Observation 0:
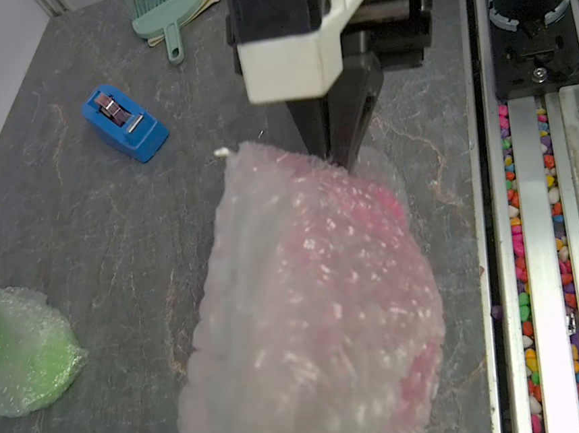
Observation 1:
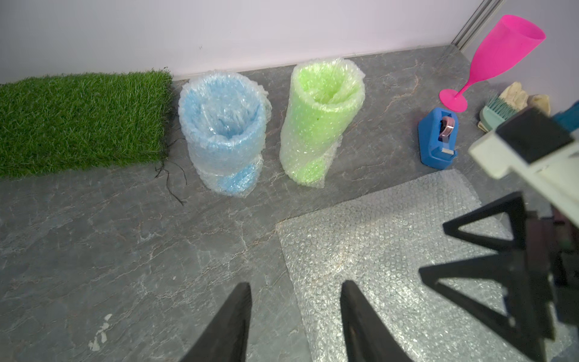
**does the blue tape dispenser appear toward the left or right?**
Right

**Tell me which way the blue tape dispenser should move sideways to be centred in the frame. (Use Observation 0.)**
Right

